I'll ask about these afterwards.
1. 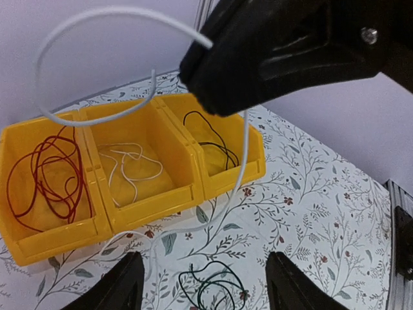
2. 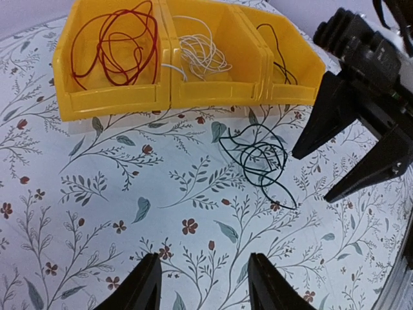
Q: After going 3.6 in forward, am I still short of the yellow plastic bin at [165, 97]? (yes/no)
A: Yes.
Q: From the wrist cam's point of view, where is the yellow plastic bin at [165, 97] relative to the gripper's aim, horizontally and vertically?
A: Left by 1.6 in, up by 1.7 in.
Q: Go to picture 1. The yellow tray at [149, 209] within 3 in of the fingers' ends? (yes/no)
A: No.
